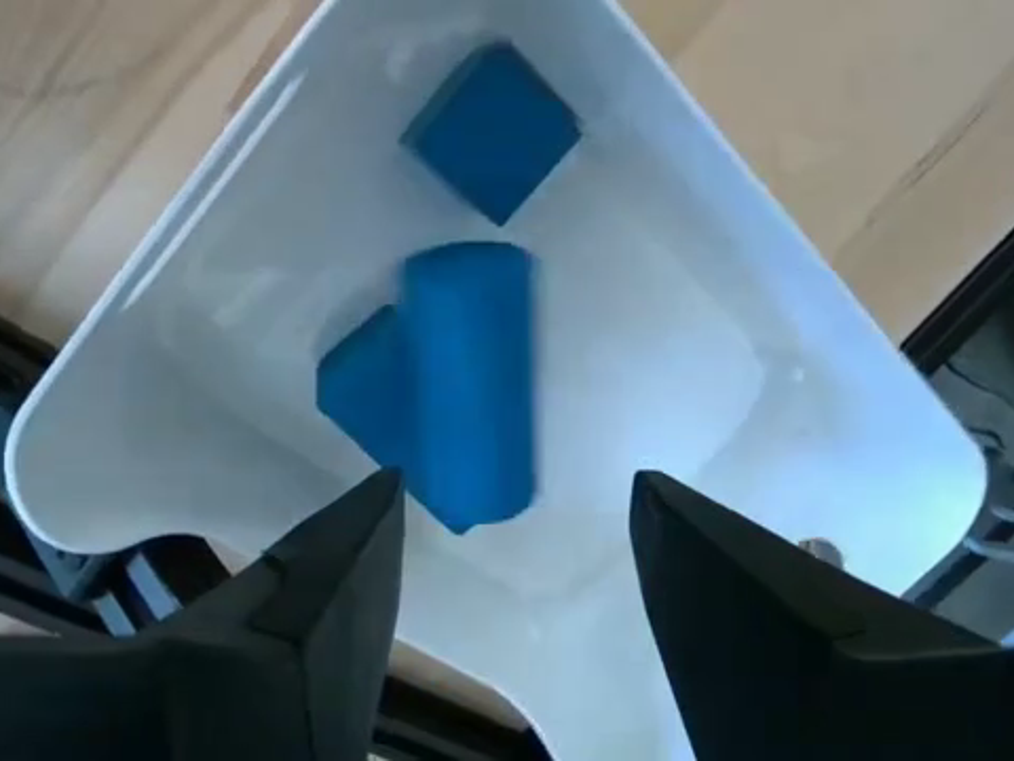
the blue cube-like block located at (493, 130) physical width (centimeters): 3.4
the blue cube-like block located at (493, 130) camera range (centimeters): 16.9
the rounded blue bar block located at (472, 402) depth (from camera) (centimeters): 18.2
